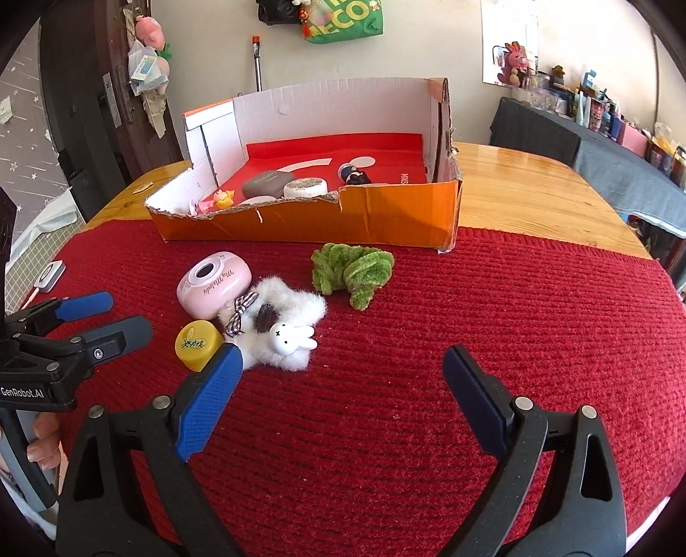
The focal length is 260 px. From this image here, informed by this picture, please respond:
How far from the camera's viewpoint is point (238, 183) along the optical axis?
12.06 inches

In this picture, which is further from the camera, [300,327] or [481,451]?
[300,327]

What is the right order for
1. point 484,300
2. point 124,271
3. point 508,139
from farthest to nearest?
1. point 508,139
2. point 124,271
3. point 484,300

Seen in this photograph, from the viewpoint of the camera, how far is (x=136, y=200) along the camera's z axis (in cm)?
37.8

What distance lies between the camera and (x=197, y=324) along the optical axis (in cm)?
13.6

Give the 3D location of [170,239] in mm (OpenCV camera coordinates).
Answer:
(-174, -35, 229)

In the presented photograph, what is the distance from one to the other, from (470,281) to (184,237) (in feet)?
0.806

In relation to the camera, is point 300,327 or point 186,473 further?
point 300,327

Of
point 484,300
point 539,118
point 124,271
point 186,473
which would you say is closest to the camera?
point 186,473

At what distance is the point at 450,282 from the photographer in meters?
0.156

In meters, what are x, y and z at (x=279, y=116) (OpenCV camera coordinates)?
(-0.086, -0.219, 0.316)

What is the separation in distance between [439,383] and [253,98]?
392 millimetres

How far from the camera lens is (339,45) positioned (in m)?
0.859

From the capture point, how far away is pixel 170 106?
113.9cm

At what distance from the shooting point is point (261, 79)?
1.016m

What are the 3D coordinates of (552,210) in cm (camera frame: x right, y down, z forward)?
(23.8, -7.1, 22.1)

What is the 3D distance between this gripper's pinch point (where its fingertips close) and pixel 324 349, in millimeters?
11

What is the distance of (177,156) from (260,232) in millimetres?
1652

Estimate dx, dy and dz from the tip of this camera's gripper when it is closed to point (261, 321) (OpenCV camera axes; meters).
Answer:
(-0.043, -0.011, 0.005)

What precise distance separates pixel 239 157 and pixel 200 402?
0.366 m

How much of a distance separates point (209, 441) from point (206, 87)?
1615 mm

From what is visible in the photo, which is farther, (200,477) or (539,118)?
(539,118)

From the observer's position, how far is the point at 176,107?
3.756 ft

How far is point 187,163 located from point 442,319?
593mm

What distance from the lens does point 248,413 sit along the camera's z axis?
10.9cm

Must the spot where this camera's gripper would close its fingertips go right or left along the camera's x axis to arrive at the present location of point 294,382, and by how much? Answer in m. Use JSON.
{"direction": "left", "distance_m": 0.024}

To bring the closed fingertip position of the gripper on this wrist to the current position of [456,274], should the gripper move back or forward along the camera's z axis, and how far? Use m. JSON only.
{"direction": "forward", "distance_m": 0.031}
